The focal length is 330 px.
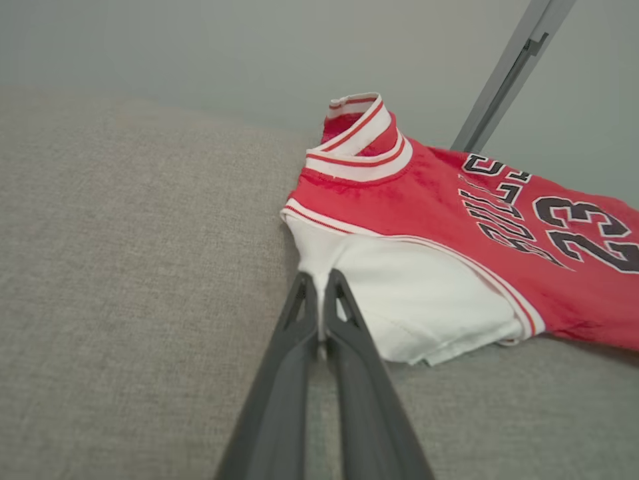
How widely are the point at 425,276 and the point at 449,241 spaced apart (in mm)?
57

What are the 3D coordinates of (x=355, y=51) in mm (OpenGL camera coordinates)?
(58, 302, -530)

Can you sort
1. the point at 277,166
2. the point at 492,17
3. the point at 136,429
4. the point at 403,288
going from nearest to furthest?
the point at 136,429, the point at 403,288, the point at 277,166, the point at 492,17

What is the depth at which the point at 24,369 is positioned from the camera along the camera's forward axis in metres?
0.115

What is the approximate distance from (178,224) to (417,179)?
0.187 meters

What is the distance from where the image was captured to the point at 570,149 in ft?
2.094

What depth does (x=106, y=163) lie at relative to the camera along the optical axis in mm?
217

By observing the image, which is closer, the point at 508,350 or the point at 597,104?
the point at 508,350

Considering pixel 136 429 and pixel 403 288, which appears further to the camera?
pixel 403 288

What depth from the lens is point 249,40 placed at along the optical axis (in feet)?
1.706

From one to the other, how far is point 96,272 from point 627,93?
2.726 ft

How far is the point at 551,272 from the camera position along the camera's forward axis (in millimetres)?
201

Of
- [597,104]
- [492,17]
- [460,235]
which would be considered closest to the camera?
[460,235]

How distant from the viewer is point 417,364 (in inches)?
5.93

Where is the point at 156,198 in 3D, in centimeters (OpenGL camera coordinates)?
(-9.8, 2.5, -20.0)

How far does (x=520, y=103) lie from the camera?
0.587 metres

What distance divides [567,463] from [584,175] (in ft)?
2.463

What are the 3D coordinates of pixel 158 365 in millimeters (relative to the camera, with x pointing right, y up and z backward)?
(-63, -49, -126)

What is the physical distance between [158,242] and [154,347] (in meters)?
0.062

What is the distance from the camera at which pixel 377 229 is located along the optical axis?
20.3 cm

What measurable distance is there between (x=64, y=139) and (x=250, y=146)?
13.2 centimetres

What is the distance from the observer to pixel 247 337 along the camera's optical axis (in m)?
0.143

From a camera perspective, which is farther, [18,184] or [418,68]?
[418,68]
